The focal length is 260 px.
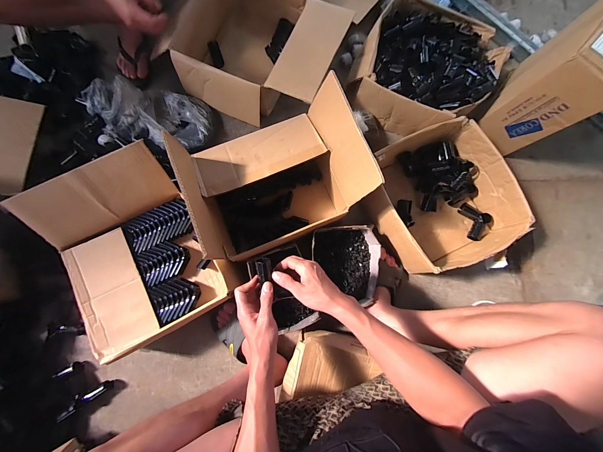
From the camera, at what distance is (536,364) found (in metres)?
0.37

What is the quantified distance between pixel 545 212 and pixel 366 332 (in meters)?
0.73

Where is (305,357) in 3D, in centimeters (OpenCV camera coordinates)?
(0.9, 29.5, 57.5)

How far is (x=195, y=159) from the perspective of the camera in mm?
619

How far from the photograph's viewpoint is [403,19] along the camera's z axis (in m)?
0.75

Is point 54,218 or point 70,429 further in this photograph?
point 70,429

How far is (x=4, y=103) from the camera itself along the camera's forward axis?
24.87 inches

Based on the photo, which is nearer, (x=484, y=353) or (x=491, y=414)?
(x=491, y=414)

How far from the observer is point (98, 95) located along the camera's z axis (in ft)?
2.47

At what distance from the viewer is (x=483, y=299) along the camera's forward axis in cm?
71.9

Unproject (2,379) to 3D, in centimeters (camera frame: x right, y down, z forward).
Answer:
(-68.5, 35.2, 58.9)

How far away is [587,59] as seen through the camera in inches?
19.45

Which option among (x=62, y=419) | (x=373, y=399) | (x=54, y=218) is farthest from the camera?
(x=62, y=419)

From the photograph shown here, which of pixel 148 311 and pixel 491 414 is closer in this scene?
pixel 491 414

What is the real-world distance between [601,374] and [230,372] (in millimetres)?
702

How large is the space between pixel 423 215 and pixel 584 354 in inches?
17.88

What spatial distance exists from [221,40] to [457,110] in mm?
747

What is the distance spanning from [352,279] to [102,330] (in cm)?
60.3

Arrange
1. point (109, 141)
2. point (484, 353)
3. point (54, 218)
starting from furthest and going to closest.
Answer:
point (109, 141) → point (54, 218) → point (484, 353)

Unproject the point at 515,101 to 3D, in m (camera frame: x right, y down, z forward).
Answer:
(0.529, -0.307, 0.635)

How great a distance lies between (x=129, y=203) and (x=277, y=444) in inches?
22.37

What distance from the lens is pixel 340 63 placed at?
32.32 inches

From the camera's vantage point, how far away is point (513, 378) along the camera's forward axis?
379 millimetres
